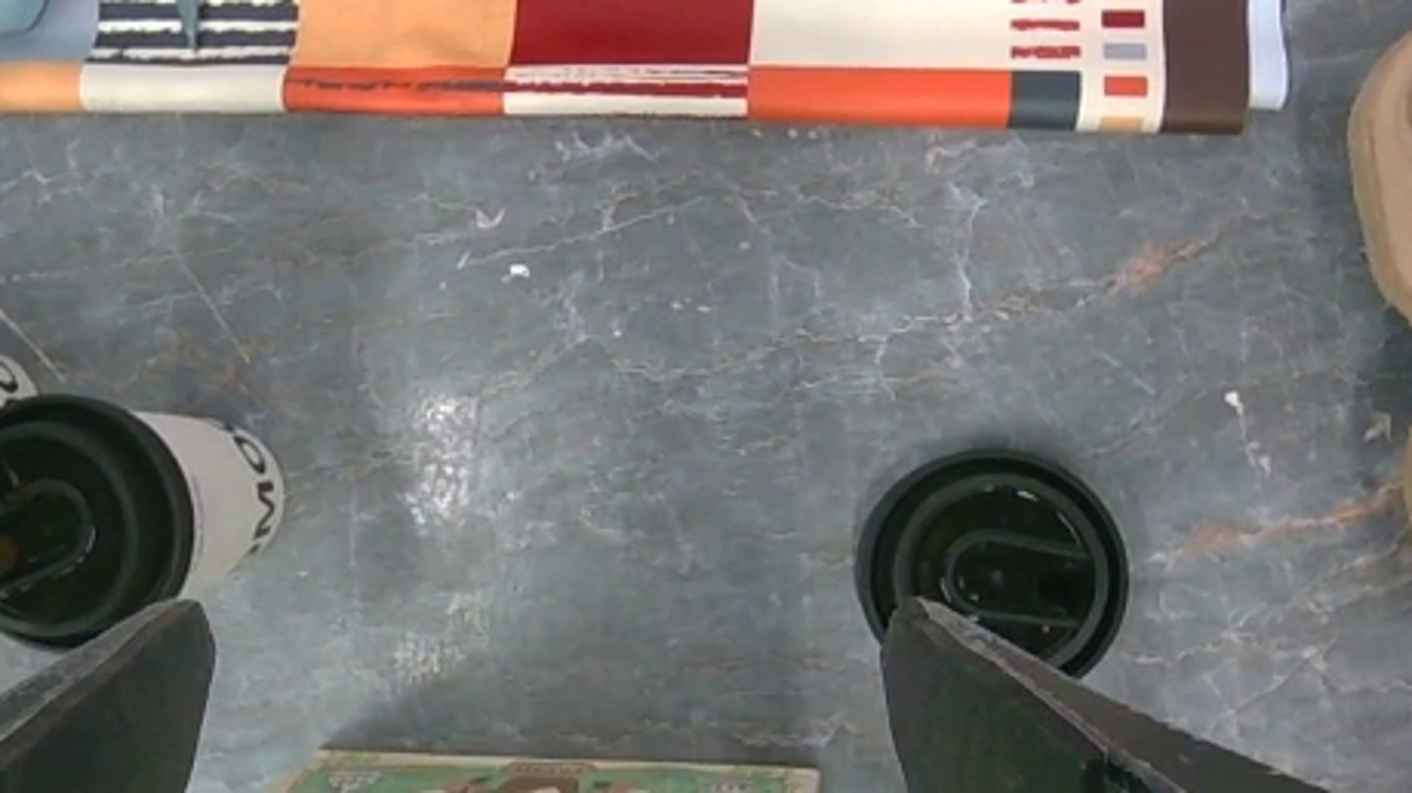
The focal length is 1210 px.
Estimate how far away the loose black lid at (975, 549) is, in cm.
40.3
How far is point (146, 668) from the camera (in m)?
0.128
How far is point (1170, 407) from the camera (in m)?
0.431
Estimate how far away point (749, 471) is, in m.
0.465
